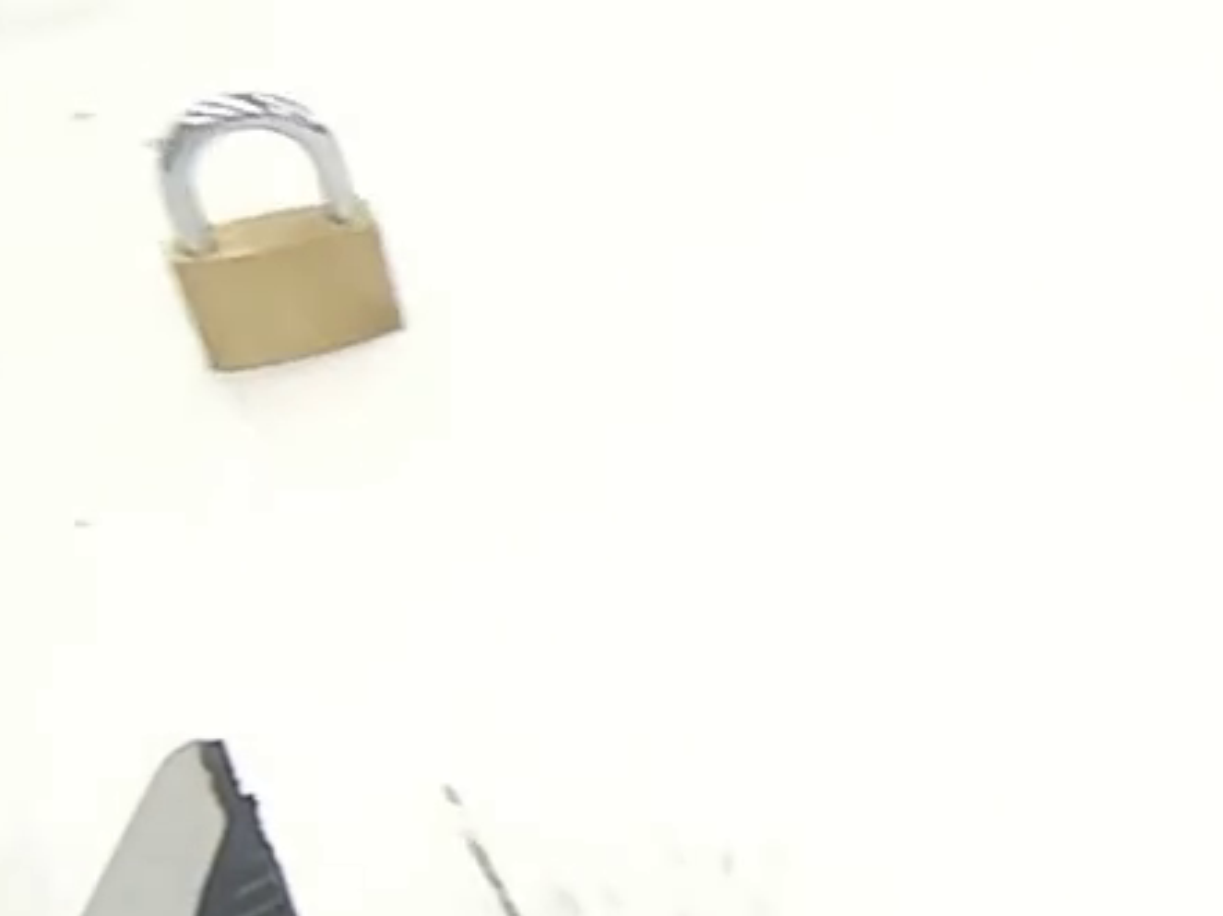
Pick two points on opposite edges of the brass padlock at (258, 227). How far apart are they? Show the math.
Actual size ~ 4.2 cm
Edges: (170, 251), (360, 201)
Apparent size = sqrt((360 - 170)**2 + (251 - 201)**2) = 196 px
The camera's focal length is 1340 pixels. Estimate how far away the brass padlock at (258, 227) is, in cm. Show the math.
Depth = focal length * actual size / apparent size = 1340 * 4.2 / 196 = 28.7 cm
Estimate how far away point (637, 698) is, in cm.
26.6
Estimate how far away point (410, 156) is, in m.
0.354
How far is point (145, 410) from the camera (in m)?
0.299
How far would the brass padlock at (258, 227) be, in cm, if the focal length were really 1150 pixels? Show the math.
Depth = focal length * actual size / apparent size = 1150 * 4.2 / 196 = 24.6 cm
